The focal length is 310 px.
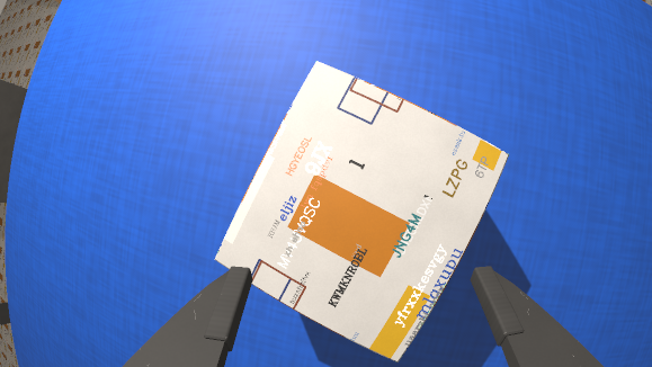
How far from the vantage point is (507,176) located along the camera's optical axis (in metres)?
0.209

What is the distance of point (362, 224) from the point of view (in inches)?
5.37

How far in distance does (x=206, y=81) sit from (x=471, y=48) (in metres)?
0.231

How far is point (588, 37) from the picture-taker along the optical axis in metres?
0.199

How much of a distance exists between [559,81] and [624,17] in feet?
0.510

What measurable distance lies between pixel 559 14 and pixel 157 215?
1.395ft

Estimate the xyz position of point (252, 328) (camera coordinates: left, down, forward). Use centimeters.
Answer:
(6.1, 12.0, 23.4)

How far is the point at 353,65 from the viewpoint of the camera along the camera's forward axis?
0.771ft

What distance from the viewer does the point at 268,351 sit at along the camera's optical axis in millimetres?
231

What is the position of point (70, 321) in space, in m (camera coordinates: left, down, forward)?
(0.328, 0.177, 0.276)

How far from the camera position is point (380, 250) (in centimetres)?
13.4

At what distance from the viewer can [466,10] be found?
0.222 m

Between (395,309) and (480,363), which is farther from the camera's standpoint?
(480,363)

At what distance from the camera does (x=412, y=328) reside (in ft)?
0.424

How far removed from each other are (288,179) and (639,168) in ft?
1.017

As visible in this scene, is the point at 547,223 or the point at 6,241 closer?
the point at 547,223

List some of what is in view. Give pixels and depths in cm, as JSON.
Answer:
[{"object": "box", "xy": [362, 209], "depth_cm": 13.7}]
